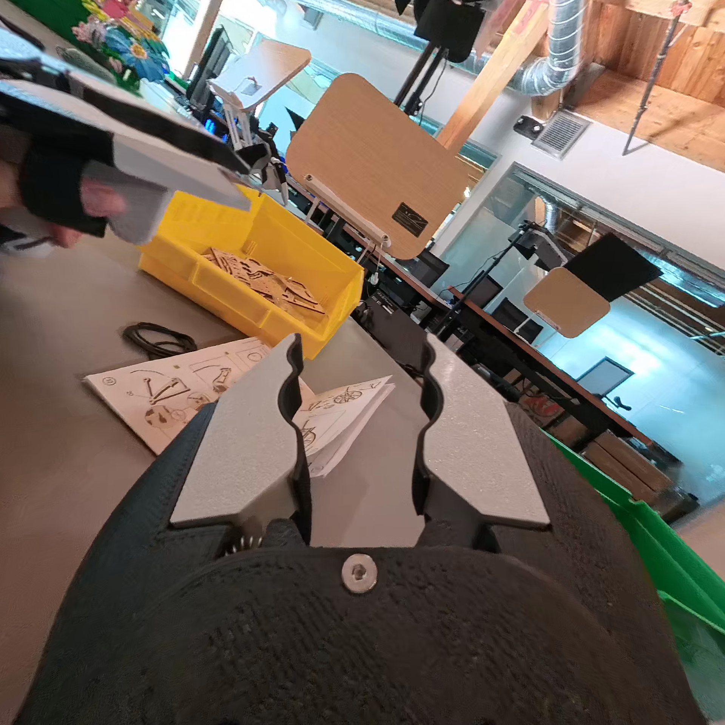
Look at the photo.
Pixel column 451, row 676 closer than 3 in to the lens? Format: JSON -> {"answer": true}
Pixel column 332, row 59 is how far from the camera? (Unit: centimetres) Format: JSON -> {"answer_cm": 479.2}
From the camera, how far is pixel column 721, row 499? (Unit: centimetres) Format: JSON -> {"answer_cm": 278.9}
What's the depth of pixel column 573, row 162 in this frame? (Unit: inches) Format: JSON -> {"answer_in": 130.6}
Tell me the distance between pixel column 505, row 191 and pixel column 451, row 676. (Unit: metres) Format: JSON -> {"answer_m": 4.673}
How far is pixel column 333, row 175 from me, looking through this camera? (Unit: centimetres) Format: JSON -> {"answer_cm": 61.6}
